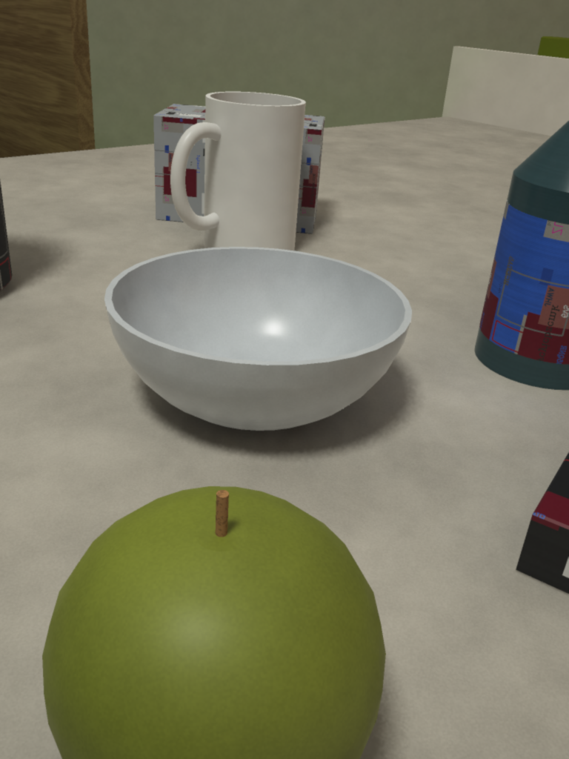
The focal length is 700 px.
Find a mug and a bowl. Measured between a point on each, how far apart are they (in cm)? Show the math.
Mug: pixel (244, 170), depth ≈ 47.3 cm
Bowl: pixel (256, 326), depth ≈ 37.1 cm
Gap in the image plane ≈ 11.4 cm
Depth gap = 47.3 - 37.1 = 10.2 cm
Straight-line distance = sqrt(gap in the image plane^2 + depth gap^2) = sqrt(11.4^2 + 10.2^2) = 15.3 cm
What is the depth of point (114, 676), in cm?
12.8
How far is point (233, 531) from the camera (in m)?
0.14
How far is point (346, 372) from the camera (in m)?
0.27
